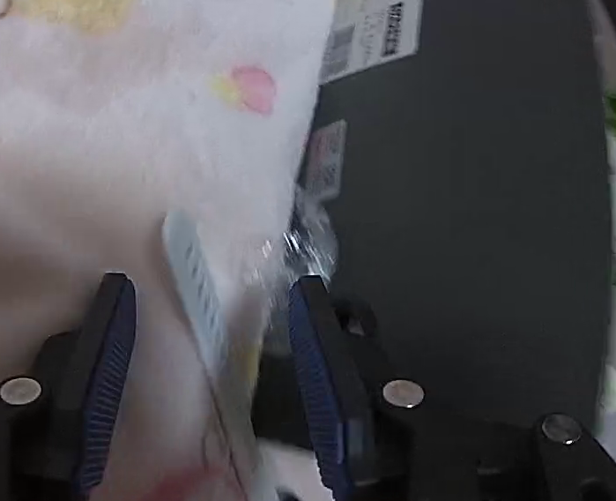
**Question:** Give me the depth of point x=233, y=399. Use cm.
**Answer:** Relative to the camera, point x=233, y=399 sits at a depth of 14.8 cm.

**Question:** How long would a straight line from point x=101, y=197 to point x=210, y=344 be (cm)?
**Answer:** The vector from point x=101, y=197 to point x=210, y=344 has a length of 4.8 cm.

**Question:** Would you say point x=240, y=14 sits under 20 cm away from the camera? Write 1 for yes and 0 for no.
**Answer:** 1

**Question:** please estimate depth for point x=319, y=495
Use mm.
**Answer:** Point x=319, y=495 sits 180 mm from the camera.

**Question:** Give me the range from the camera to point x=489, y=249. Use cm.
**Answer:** Point x=489, y=249 sits 13.0 cm from the camera.

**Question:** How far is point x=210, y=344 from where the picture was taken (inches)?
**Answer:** The estimated depth of point x=210, y=344 from the camera is 5.6 in.

